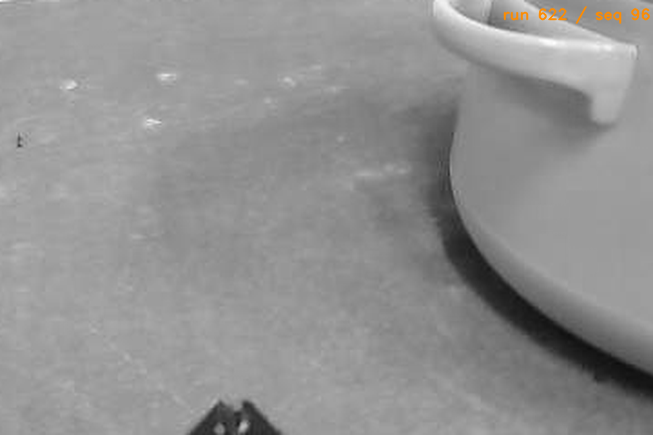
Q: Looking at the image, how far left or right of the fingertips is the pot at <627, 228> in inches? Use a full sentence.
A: The left/right displacement of the pot at <627, 228> relative to the tool tip is 4.8 inches to the right.
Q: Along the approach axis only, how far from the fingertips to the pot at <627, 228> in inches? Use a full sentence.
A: The along-axis distance from the fingertips to the pot at <627, 228> works out to 5.0 inches.
